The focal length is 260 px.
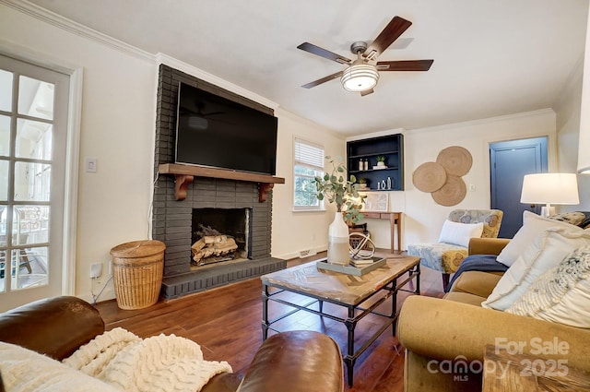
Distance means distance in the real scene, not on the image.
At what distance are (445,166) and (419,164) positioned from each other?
431 millimetres

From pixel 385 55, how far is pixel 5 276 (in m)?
3.69

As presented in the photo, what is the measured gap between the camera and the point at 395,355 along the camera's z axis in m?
1.62

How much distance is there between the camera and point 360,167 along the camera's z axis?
543 cm

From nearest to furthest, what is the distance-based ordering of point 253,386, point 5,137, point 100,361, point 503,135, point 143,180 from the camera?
1. point 253,386
2. point 100,361
3. point 5,137
4. point 143,180
5. point 503,135

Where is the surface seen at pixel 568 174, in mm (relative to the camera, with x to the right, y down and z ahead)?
(2559, -198, 2404)

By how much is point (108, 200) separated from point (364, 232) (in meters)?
4.21

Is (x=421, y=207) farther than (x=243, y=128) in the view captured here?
Yes

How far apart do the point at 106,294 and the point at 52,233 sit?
0.70m

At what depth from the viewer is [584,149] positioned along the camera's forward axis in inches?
21.1

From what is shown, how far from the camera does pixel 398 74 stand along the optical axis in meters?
2.83

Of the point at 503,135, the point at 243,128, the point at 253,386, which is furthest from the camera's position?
the point at 503,135

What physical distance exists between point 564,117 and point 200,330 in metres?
4.74

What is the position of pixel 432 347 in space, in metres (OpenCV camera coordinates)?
(0.46, 0.50, 0.85)

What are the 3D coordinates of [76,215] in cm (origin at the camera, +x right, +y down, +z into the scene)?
(-186, 17, 219)

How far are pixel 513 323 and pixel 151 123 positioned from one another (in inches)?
122

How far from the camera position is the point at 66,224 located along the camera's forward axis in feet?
7.08

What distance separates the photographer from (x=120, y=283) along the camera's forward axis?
220 cm

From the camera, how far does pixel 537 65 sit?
2619 mm

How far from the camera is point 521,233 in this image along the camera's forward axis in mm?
1809

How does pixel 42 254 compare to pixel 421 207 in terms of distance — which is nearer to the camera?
pixel 42 254

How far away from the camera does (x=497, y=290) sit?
1.09 meters

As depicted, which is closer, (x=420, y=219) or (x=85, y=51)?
(x=85, y=51)
